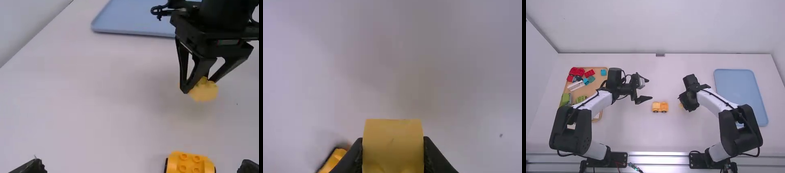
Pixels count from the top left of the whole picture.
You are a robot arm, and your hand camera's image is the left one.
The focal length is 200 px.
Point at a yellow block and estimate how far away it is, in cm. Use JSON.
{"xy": [204, 91], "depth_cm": 27.5}
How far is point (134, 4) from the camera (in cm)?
63.0
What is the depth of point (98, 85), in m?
0.385
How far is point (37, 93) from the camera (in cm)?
37.6
